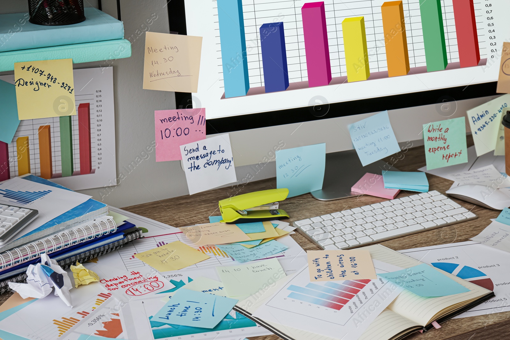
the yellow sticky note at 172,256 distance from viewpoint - 0.866 metres
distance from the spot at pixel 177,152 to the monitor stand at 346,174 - 0.317 metres
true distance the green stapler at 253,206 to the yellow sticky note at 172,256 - 0.158 metres
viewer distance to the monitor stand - 1.108 metres
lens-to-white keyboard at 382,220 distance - 0.930 metres
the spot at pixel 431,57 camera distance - 1.000 metres
